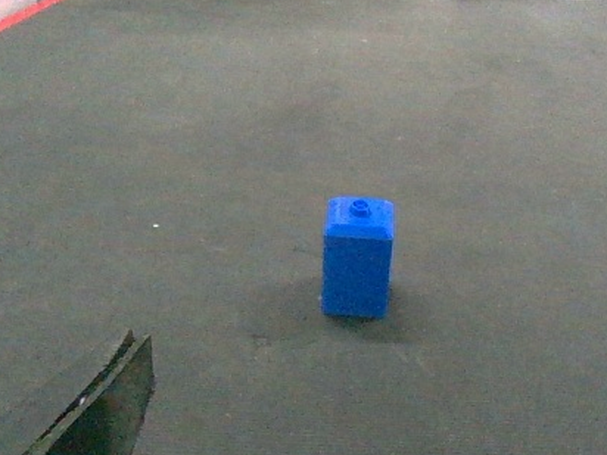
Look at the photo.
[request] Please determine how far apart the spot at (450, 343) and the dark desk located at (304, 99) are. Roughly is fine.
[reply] 46cm
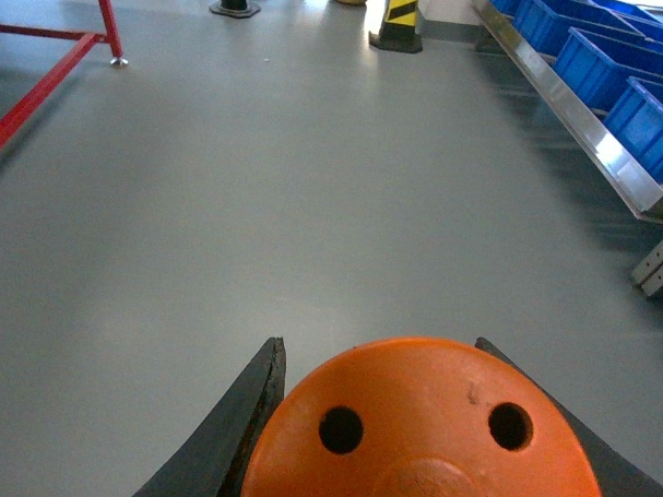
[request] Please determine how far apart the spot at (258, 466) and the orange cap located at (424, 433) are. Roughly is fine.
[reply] 3cm
